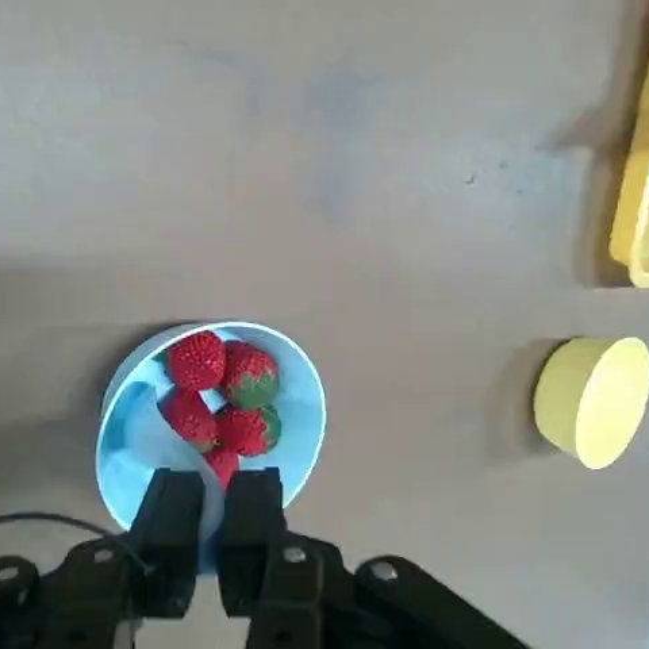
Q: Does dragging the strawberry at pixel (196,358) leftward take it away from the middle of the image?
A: yes
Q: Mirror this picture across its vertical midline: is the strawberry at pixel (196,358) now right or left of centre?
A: right
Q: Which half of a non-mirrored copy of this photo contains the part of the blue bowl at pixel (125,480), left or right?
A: left
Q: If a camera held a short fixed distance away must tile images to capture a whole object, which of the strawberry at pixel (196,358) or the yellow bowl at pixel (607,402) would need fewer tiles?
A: the strawberry
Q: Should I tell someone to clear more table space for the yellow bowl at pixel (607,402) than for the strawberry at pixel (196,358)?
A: yes
